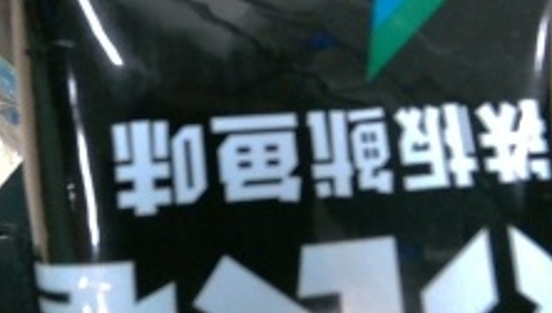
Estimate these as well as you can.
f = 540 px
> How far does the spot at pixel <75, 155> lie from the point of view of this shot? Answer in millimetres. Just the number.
51
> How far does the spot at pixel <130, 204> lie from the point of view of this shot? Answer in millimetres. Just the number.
51
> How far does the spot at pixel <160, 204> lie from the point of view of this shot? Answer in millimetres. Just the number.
52
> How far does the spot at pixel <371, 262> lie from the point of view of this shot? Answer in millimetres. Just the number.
56
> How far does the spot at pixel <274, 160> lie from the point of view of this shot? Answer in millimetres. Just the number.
54
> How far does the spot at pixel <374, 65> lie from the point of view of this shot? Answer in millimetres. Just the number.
57
